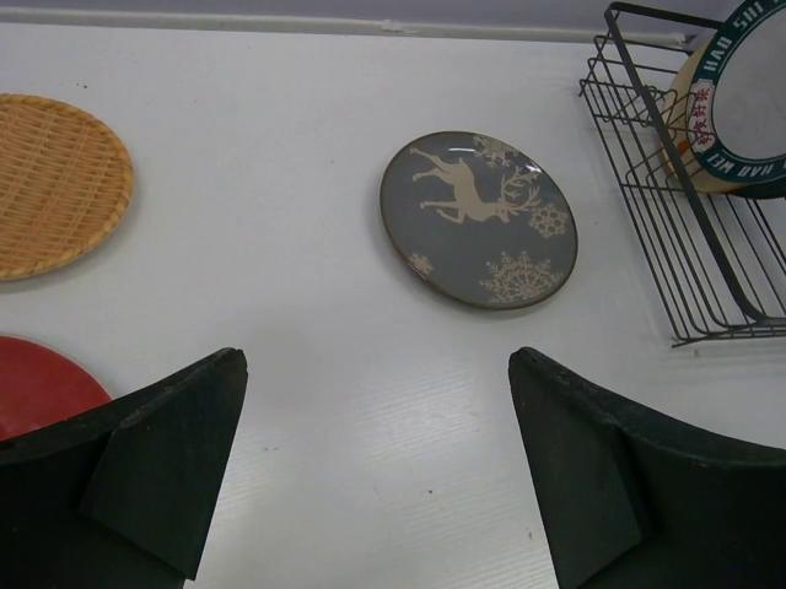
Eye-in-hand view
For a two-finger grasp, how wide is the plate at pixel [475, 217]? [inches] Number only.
8.2
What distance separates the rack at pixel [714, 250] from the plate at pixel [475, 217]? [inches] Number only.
8.6
